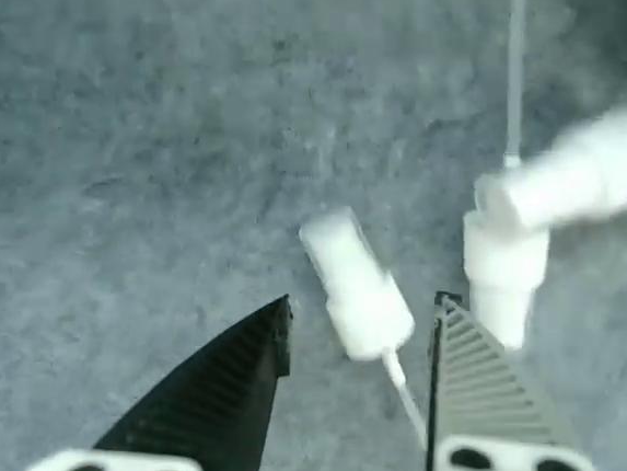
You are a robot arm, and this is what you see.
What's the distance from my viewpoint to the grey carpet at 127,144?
14.9 centimeters

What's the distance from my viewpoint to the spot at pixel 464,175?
14.4 centimeters

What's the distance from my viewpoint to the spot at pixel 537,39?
13.1 centimeters

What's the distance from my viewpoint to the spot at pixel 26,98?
14.7 centimeters

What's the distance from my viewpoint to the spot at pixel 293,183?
14.9 centimeters

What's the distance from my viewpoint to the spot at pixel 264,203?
15.2 centimeters

